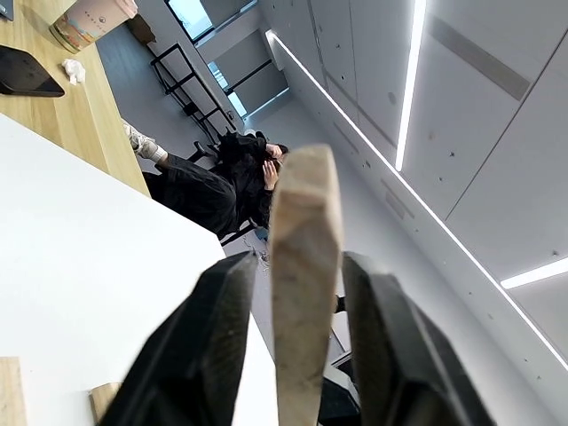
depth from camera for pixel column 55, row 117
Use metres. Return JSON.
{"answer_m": 0.437}
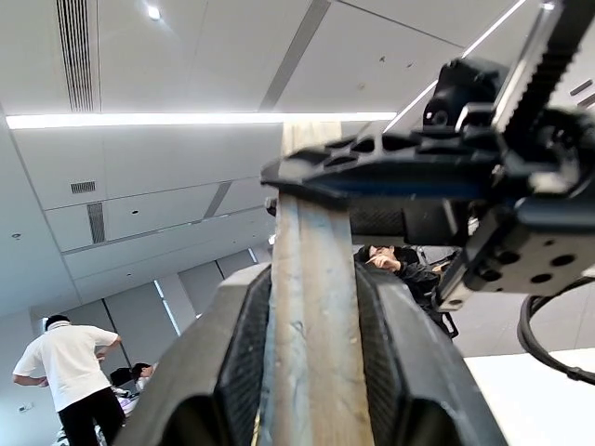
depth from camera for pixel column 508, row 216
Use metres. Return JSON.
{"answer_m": 0.100}
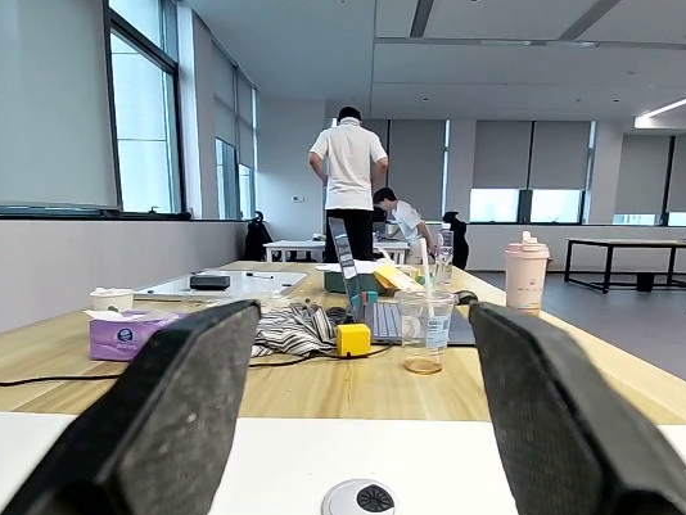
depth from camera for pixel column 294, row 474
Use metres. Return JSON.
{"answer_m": 0.330}
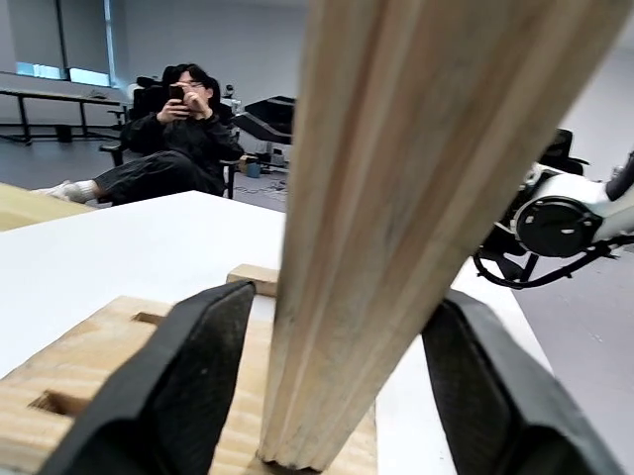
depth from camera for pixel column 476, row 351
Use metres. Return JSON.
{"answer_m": 0.061}
